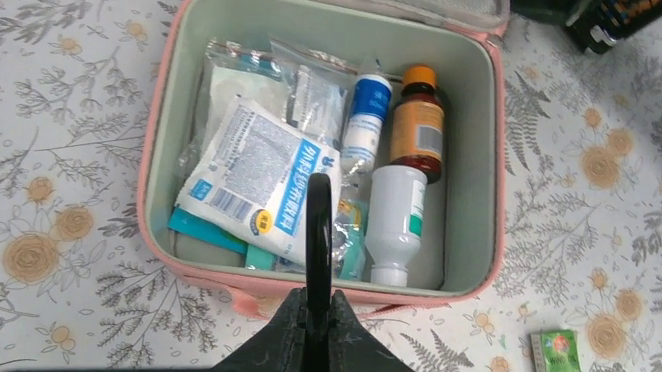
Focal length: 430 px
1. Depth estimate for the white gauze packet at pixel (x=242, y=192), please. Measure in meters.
Close to 0.317 m.
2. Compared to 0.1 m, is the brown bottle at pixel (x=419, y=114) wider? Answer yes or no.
no
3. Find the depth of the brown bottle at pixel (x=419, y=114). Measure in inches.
About 14.3 in from the camera.
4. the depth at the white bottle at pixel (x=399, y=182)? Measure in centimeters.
About 34.5 cm from the camera.
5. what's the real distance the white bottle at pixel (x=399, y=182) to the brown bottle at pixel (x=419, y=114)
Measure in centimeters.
Estimated: 6.7 cm.
